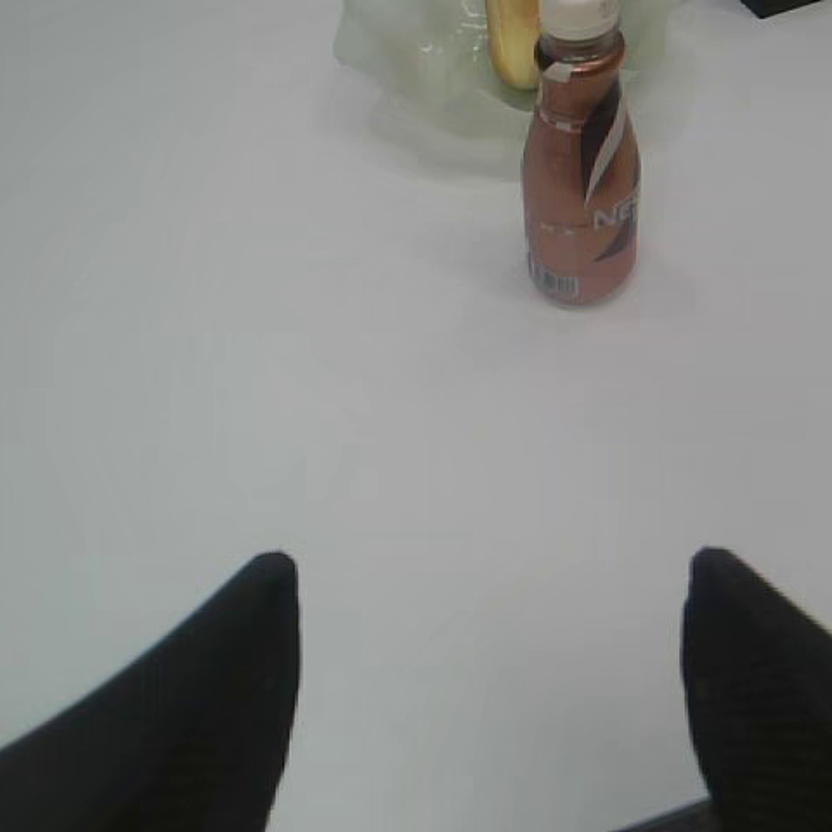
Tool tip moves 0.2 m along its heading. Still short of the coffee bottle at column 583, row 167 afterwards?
yes
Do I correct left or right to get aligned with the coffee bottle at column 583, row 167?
right
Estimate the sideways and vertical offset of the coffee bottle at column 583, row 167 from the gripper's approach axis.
right: 0.046 m, then up: 0.027 m
